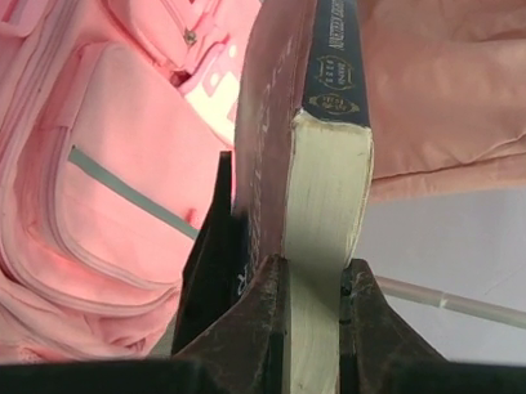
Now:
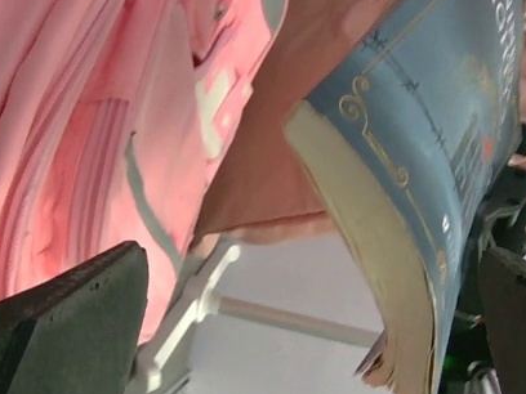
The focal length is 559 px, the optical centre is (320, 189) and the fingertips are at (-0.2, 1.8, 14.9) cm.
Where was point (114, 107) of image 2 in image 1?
[58, 131]
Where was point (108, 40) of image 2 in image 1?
[59, 86]
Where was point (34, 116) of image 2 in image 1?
out of view
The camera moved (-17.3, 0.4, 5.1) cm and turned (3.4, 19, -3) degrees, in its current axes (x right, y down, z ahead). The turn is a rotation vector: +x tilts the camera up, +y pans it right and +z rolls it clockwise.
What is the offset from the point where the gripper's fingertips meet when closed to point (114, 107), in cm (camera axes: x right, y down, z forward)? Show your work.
Same point in image 1: (58, 131)
Lens distortion: small
With the camera's turn undone = (58, 131) rotated by (-3.4, -19, 3) degrees = (-215, 131)
Shift in x = -215 − 114 = -329 px
Pixels from centre = -215 − 320 = -535 px
Depth = (focal length × move right − pixels from centre × move ahead) ÷ shift = (559 × (-17.3) − (-535) × 5.1) ÷ (-329) = (-9670.7 − (-2728.5)) ÷ (-329) = -6942.2 ÷ (-329) = 21.1 cm
Right of the camera = (x − centre x) × depth ÷ focal length = (114 − 320) × 21.1 ÷ 559 = -7.8 cm
Down from the camera = (y − centre y) × depth ÷ focal length = (107 − 189) × 21.1 ÷ 559 = -3.1 cm
Offset = (right, down, depth) − fingertips = (-7.8, -3.1, 21.1) − (-0.2, 1.8, 14.9) = (-7.6, -4.9, 6.2) cm
Between the fingers? no
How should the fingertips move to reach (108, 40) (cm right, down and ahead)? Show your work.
Same point in image 1: (59, 86)
Lens distortion: small
With the camera's turn undone = (59, 86) rotated by (-3.4, -19, 3) degrees = (-208, 76)
Shift in x = -208 − 108 = -316 px
Pixels from centre = -208 − 320 = -528 px
Depth = (focal length × move right − pixels from centre × move ahead) ÷ shift = (559 × (-17.3) − (-528) × 5.1) ÷ (-316) = (-9670.7 − (-2692.8)) ÷ (-316) = -6977.9 ÷ (-316) = 22.1 cm
Right of the camera = (x − centre x) × depth ÷ focal length = (108 − 320) × 22.1 ÷ 559 = -8.4 cm
Down from the camera = (y − centre y) × depth ÷ focal length = (40 − 189) × 22.1 ÷ 559 = -5.9 cm
Offset = (right, down, depth) − fingertips = (-8.4, -5.9, 22.1) − (-0.2, 1.8, 14.9) = (-8.2, -7.7, 7.2) cm
Between the fingers? no
